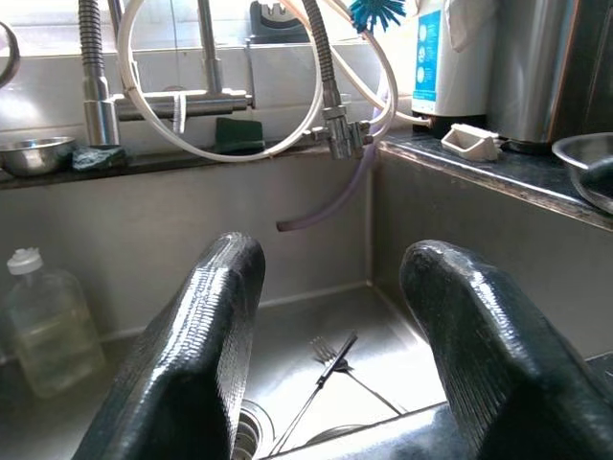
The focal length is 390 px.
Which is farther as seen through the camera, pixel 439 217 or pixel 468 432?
pixel 439 217

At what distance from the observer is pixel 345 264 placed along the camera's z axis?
22.72 inches

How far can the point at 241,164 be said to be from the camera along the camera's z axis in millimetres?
481

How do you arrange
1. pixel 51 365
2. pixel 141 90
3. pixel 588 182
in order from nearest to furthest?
pixel 588 182
pixel 51 365
pixel 141 90

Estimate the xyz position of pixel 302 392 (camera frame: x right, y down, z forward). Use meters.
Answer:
(-0.010, 0.182, 0.418)

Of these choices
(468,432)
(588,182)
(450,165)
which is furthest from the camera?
(450,165)

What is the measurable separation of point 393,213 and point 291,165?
0.476 ft

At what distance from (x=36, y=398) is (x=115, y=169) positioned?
0.891 feet

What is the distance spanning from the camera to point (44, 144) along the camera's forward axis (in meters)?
0.450

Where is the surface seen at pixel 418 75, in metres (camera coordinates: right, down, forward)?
(0.145, -0.205, 0.518)

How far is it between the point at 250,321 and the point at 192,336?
26 mm

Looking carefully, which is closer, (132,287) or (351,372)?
(351,372)

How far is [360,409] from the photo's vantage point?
15.36 inches

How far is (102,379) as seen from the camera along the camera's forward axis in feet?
1.465

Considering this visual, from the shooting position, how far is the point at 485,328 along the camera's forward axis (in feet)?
0.209

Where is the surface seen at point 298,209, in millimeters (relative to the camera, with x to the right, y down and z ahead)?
(-17, -24, 524)

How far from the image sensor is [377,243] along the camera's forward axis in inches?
21.40

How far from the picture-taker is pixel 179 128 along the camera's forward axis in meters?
0.425

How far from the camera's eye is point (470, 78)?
17.72 inches

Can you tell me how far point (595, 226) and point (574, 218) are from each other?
16 millimetres

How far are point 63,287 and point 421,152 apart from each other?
1.396 feet

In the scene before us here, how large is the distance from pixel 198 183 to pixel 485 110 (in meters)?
0.362
